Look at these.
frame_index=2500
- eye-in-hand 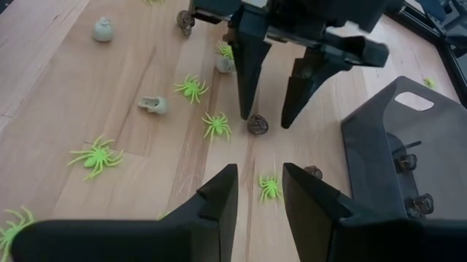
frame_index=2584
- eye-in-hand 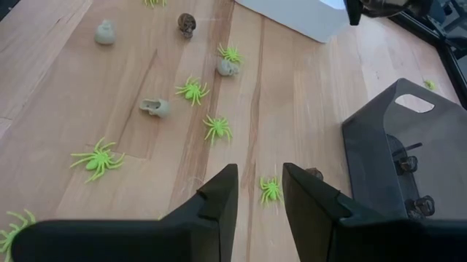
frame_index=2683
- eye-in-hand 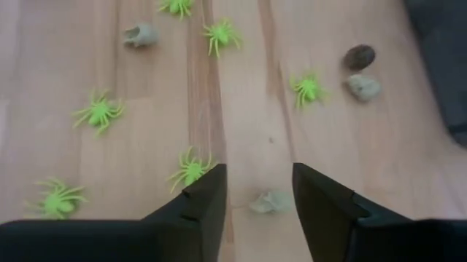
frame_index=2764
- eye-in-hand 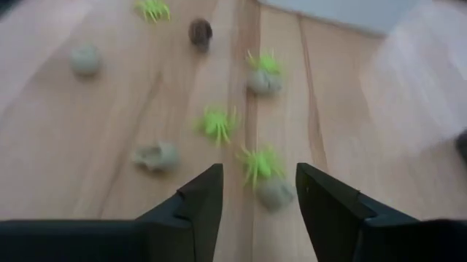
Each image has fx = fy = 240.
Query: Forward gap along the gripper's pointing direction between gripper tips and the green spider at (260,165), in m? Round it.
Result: Approx. 0.03 meters
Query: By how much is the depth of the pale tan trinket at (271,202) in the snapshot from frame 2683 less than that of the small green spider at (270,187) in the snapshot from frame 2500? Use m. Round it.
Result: 0.07 meters
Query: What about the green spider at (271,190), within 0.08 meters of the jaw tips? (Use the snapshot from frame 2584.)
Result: No
